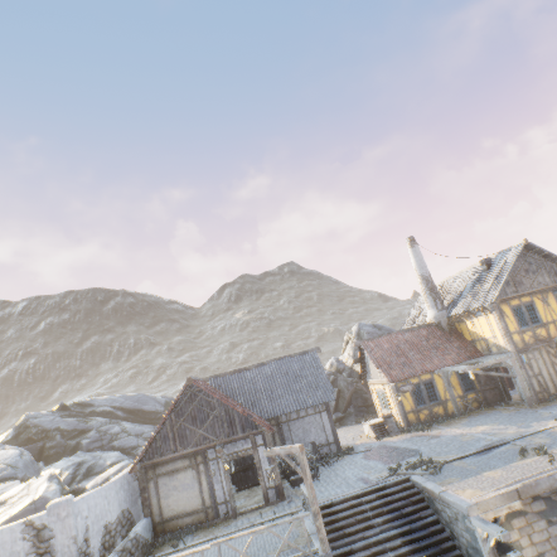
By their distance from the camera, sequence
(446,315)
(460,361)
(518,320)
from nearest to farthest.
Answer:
(518,320) → (460,361) → (446,315)

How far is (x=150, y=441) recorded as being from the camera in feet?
55.9

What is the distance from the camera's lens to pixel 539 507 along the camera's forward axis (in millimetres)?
13268

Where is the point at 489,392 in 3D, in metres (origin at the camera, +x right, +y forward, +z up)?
(12.95, 25.45, -7.01)

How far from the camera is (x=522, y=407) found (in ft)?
76.0

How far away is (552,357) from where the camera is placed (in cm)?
2376

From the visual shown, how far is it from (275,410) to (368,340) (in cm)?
849

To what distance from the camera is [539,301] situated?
24.5 meters

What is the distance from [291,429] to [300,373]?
3.23m

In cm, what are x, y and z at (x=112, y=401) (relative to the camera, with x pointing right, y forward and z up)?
(-1506, 3679, -1115)

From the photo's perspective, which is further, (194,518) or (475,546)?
(194,518)

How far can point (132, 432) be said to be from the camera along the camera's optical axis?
32.6 m

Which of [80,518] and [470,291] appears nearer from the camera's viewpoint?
[80,518]

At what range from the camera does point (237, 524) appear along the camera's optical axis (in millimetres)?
16519

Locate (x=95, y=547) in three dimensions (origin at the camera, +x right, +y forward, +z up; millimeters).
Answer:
(-6112, 13701, -8943)

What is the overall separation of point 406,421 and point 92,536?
17835mm

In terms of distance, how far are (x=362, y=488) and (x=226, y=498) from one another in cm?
577

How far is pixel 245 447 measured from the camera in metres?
18.3

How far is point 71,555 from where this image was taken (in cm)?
1249

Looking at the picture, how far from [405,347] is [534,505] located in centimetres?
1412

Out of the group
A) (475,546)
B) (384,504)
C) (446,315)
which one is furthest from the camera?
(446,315)

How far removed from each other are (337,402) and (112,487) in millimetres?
21090
